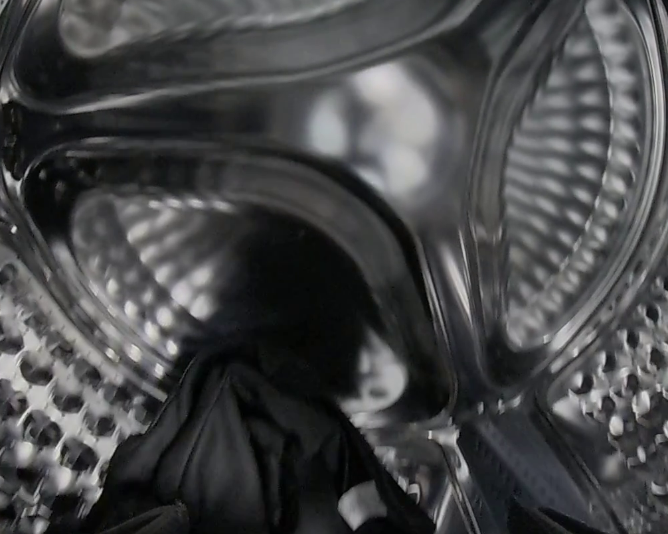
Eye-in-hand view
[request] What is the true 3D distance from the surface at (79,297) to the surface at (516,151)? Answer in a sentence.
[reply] The direct distance between the surface at (79,297) and the surface at (516,151) works out to 297 millimetres.
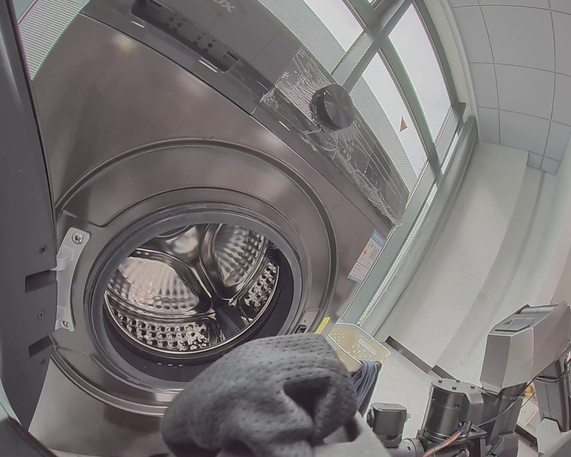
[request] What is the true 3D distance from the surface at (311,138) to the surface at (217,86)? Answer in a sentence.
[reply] The direct distance between the surface at (311,138) and the surface at (217,86) works out to 124 millimetres.
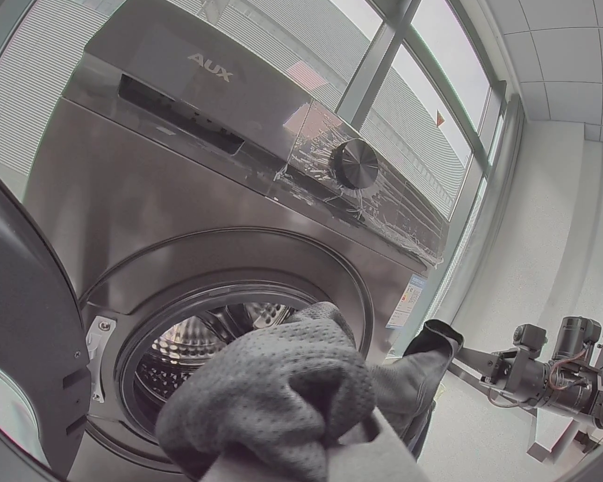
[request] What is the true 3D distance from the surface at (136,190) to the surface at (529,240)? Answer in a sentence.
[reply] The direct distance between the surface at (136,190) and the surface at (529,240) works out to 2725 millimetres.
